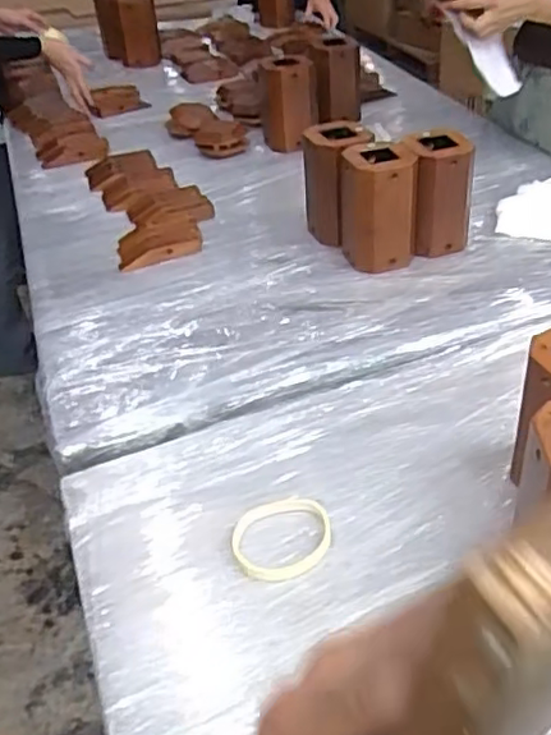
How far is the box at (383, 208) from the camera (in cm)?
110.8
